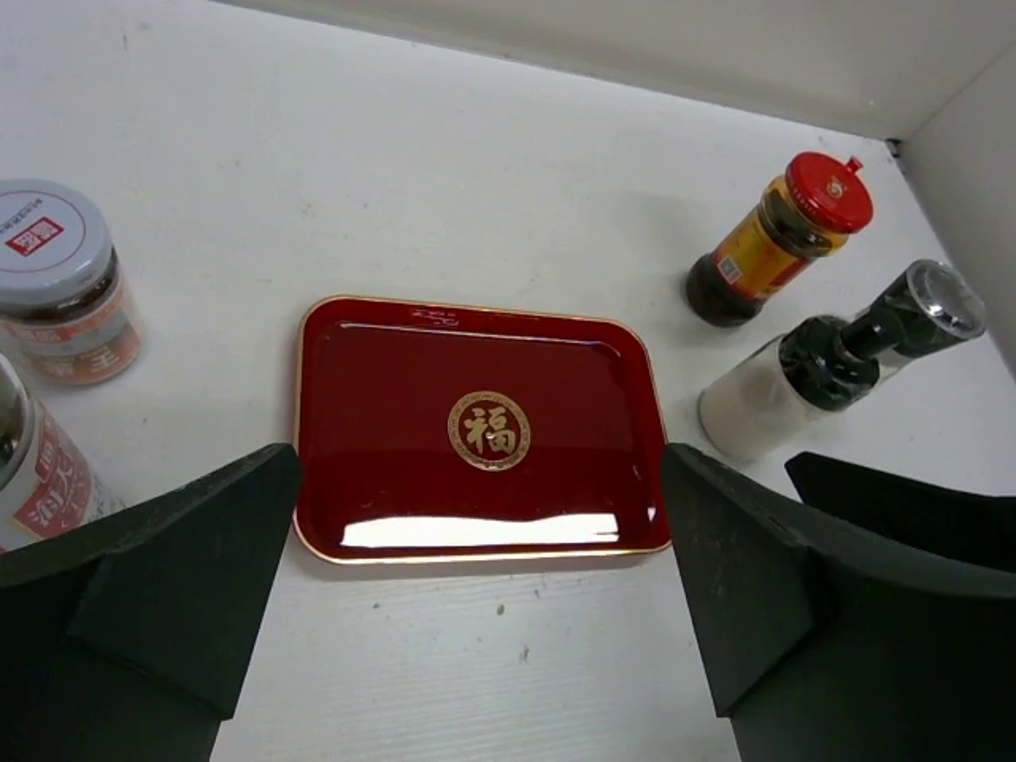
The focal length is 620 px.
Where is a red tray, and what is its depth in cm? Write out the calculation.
Position in the image: (467, 432)
Endpoints: (297, 430), (662, 430)
Size in pixels = 662 - 297 = 365 px
Physical size ~ 23.8 cm
Distance = focal length * physical size / size in pixels = 620 * 23.8 / 365 = 40.4 cm
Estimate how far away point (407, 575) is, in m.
0.347
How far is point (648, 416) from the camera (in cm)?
43.1
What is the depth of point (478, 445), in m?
0.393
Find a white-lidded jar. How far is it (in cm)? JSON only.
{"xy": [69, 316], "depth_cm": 28.3}
